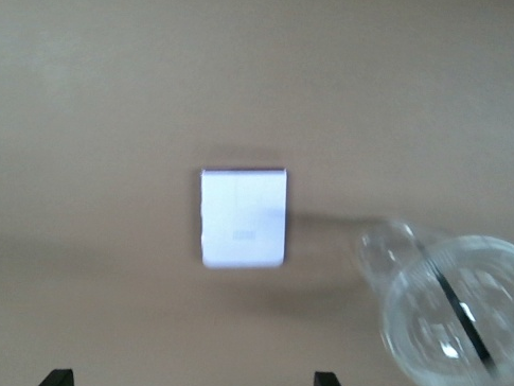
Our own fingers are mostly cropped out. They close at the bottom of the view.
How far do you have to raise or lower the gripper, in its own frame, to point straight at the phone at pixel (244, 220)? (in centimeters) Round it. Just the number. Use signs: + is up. 5
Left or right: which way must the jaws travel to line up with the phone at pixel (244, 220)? right
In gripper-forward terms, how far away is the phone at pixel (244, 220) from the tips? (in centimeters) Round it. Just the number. 22
